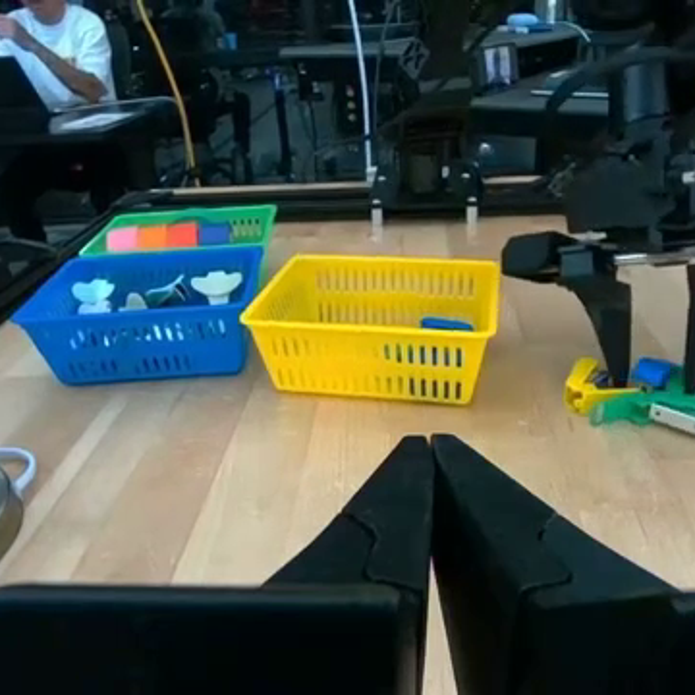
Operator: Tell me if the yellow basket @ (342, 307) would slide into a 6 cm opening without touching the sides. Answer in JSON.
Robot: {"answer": false}
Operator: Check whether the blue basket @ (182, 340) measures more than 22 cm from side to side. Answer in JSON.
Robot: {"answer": false}
